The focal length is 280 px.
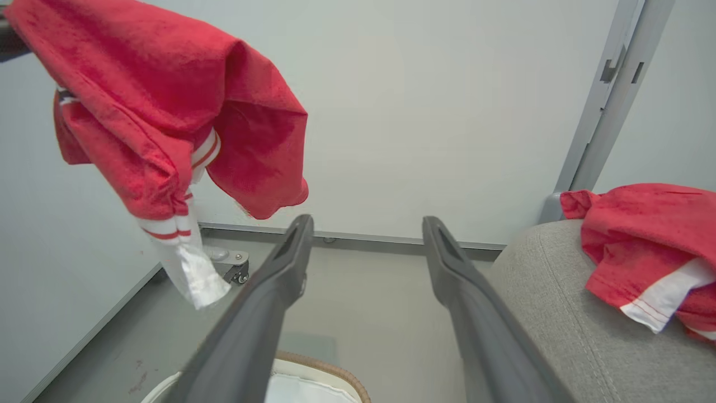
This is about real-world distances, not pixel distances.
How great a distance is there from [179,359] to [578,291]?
708 millimetres

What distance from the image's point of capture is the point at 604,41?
438 millimetres

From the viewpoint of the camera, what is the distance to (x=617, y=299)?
21.5 cm

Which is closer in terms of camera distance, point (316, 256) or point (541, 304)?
point (541, 304)

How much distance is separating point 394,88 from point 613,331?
1.569ft

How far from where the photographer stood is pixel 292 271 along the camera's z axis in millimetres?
84

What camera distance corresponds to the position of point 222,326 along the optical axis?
6.5 cm

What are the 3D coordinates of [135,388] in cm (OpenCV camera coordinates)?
(-44.1, 37.1, 51.8)

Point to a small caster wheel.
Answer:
[240,274]

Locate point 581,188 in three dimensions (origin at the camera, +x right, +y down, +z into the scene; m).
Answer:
(0.474, -0.027, 0.571)

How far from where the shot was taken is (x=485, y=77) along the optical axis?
498mm

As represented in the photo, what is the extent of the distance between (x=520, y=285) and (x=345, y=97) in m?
0.449

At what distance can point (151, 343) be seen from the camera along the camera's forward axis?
596 mm

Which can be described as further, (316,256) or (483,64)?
(316,256)

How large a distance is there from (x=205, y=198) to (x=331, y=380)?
2.007 ft

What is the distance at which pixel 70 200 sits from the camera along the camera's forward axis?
48.6 cm

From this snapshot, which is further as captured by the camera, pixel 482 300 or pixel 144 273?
pixel 144 273

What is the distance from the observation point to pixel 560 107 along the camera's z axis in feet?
1.647
